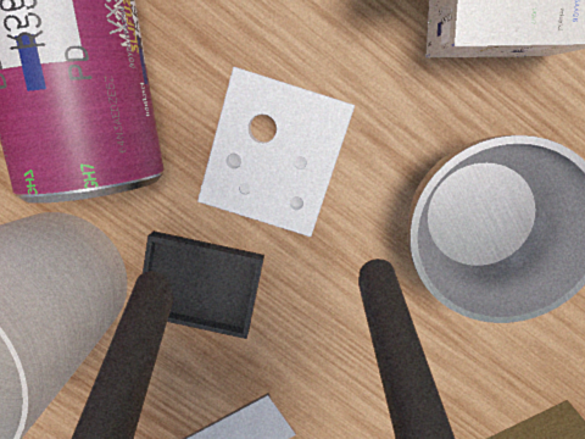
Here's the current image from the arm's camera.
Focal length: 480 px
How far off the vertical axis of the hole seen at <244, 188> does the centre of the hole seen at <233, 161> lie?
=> 1.7 centimeters
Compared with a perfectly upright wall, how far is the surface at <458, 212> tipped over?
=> 90 degrees
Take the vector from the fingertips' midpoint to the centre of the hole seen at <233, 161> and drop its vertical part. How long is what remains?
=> 4.0 centimeters
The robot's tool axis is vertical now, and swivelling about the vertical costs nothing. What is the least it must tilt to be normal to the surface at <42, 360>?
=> 88 degrees
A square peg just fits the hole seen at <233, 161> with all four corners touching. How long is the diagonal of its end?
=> 0.9 centimeters
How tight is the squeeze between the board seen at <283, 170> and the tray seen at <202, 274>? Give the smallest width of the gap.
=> 2.3 centimeters
